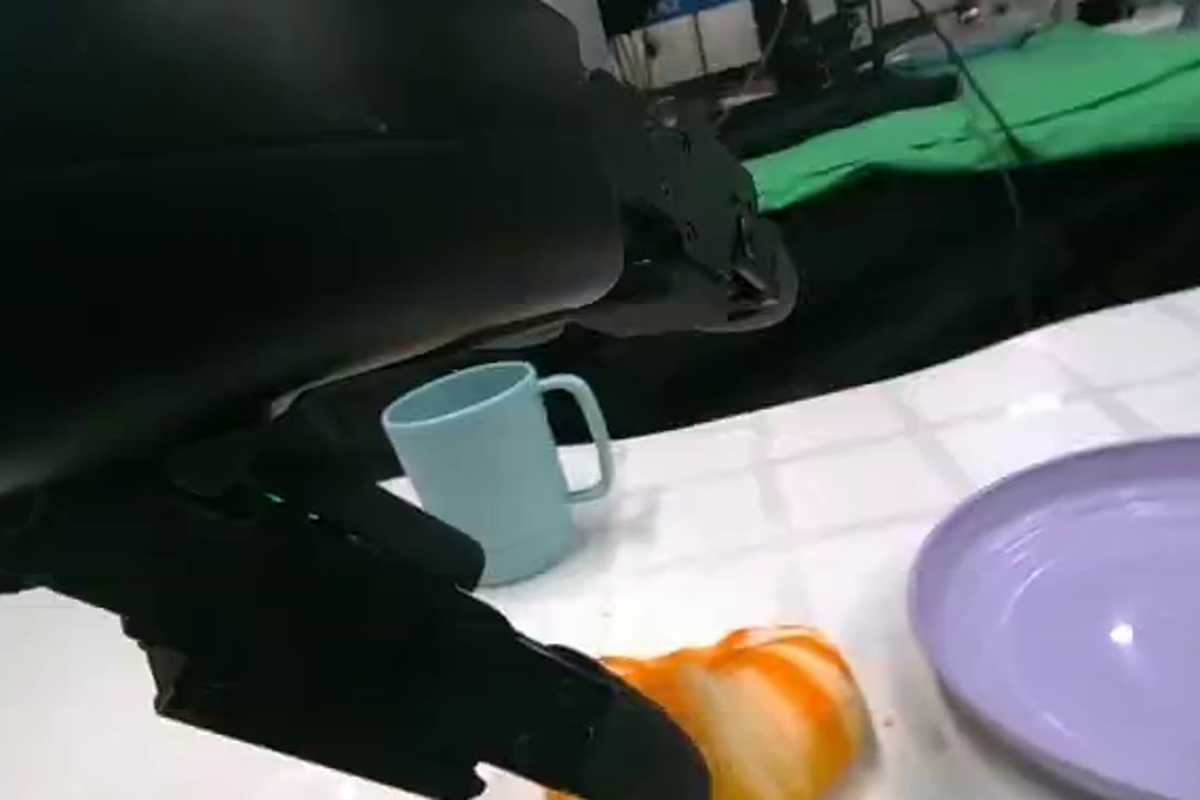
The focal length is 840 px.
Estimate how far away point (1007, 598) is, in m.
0.30
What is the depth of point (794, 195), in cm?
72.0
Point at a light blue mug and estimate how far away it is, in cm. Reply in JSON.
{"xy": [498, 465], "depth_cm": 39.5}
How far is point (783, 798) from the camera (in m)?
0.23
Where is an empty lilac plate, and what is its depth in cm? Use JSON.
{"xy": [1131, 623], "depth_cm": 28.1}
